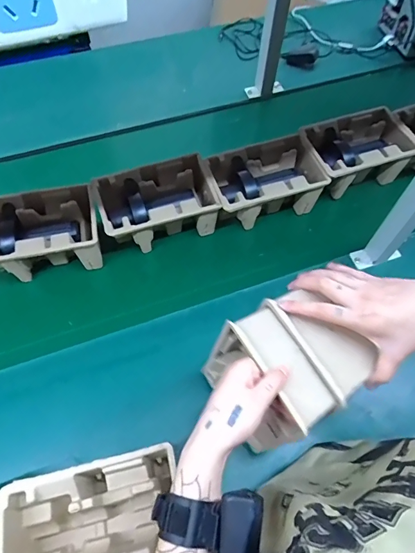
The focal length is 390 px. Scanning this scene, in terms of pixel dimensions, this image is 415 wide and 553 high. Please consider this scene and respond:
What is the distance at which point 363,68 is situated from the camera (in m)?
1.11

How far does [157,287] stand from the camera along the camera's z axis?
0.80 meters

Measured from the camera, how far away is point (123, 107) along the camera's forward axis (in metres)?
1.15

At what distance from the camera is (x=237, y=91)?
3.378ft

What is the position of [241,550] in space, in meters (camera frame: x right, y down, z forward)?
(0.028, 0.221, 0.316)

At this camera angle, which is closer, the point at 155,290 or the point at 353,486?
the point at 353,486

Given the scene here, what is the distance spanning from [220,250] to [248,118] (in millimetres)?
464

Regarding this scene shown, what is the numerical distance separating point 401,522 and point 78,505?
0.40 meters

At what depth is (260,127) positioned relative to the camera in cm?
110.2

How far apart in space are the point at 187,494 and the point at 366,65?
3.894 feet

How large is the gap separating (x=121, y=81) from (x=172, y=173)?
0.54 metres

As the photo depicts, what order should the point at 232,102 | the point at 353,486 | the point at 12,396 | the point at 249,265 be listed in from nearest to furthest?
the point at 353,486
the point at 12,396
the point at 249,265
the point at 232,102

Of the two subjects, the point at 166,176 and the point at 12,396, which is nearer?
the point at 12,396

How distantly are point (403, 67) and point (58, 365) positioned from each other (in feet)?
3.65

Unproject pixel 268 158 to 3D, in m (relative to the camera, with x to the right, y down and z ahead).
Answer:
(0.131, -0.253, 0.838)

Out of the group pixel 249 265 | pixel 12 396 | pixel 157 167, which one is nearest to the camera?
pixel 12 396

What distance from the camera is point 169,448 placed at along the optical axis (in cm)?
52.7

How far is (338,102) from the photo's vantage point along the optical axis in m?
1.10

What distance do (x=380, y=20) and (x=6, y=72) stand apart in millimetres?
1051

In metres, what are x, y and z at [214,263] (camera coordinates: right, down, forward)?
(0.016, -0.028, 0.839)

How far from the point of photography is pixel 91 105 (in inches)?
45.49

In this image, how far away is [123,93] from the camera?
3.742 feet

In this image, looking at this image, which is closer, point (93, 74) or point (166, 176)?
point (166, 176)
